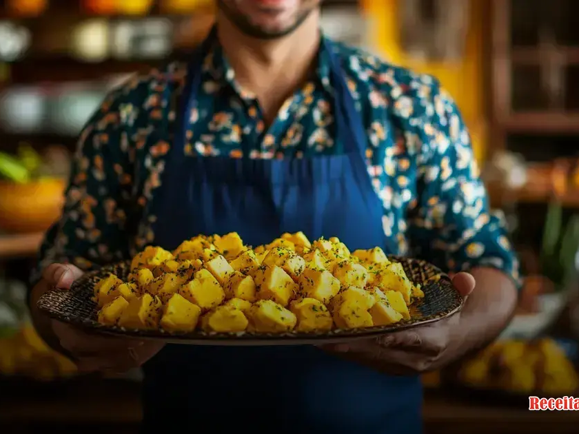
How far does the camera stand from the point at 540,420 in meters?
1.79

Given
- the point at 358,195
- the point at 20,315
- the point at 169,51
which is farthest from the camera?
the point at 169,51

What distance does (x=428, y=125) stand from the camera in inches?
55.4

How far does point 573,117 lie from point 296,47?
450 centimetres

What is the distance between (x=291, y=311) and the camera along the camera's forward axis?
1.00 m

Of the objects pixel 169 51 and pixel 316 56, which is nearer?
pixel 316 56

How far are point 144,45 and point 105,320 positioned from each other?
468 cm

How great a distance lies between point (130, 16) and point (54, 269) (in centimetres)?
451

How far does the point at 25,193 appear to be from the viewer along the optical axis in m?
2.91

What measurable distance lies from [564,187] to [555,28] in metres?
1.67

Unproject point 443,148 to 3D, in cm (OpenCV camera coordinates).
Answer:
(26, -11, 140)

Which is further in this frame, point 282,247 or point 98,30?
point 98,30

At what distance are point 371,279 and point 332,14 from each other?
435 centimetres

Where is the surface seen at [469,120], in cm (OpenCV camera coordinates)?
(124, -67, 578)

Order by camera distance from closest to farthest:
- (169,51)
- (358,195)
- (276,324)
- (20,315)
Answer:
(276,324) < (358,195) < (20,315) < (169,51)

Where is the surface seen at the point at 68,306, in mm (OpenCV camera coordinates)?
(-270, 109, 1016)

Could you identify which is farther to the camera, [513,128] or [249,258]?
[513,128]

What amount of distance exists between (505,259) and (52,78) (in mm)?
5005

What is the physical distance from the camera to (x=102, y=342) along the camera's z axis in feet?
3.49

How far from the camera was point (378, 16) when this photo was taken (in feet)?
19.1

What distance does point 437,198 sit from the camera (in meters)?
1.40

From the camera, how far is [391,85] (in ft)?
4.78

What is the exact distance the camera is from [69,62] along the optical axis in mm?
5796
